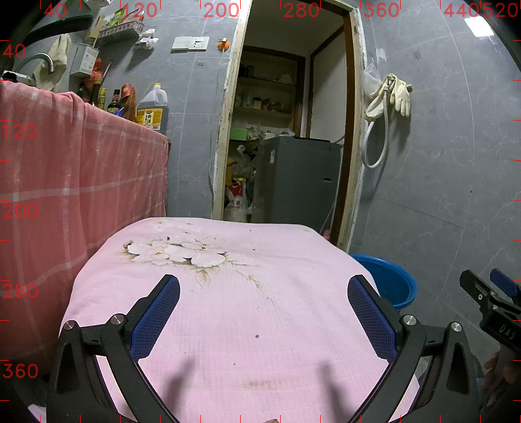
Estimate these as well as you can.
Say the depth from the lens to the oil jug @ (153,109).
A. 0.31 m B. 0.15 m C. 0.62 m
C.

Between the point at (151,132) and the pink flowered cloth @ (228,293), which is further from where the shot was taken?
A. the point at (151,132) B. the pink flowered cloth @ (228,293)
A.

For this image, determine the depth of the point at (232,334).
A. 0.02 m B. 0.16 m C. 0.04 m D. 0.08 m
B.

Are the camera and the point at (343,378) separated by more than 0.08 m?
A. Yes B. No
A.

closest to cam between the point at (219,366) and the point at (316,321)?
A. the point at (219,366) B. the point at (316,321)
A.

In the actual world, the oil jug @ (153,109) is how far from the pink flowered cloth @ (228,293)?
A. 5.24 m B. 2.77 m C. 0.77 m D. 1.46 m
C.

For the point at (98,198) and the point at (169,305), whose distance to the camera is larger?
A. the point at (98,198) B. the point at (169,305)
A.

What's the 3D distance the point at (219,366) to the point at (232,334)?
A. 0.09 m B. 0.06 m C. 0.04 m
C.

